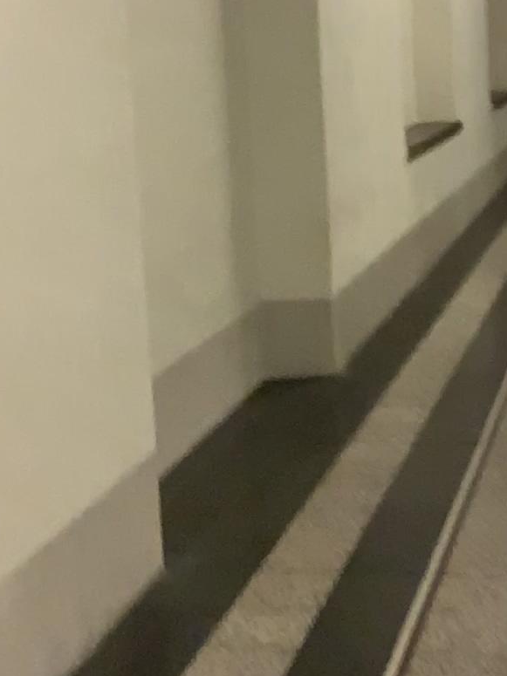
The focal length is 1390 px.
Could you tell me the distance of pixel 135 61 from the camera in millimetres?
3592

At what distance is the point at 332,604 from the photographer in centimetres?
315

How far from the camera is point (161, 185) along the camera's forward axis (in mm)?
3754

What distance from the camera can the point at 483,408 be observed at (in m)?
4.52

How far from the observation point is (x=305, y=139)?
4919mm

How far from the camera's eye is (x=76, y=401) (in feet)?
9.50

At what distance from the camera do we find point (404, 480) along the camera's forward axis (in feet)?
12.9

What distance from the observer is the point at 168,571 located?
11.2ft
